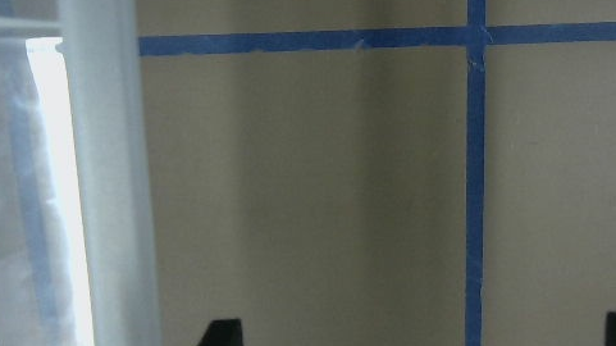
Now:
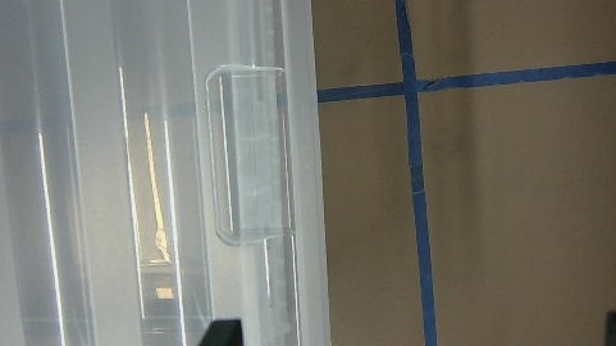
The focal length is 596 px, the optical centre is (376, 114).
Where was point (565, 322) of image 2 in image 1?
out of view
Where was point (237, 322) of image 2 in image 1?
on the gripper
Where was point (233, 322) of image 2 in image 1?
on the gripper
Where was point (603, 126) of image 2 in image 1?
[315, 125]
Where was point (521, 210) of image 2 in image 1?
[193, 242]
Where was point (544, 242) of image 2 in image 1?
[228, 287]
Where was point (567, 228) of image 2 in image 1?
[262, 268]
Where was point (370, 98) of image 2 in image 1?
out of view
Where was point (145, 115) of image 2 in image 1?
out of view
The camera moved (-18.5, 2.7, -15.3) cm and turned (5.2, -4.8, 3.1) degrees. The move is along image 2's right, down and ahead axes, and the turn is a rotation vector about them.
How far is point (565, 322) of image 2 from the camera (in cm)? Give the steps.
In image 1: out of view, so can't triangulate
Estimated depth ≈ 49.0 cm
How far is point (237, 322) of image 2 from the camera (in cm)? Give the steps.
In image 1: it moves with the camera, so can't triangulate
Estimated depth ≈ 14.1 cm
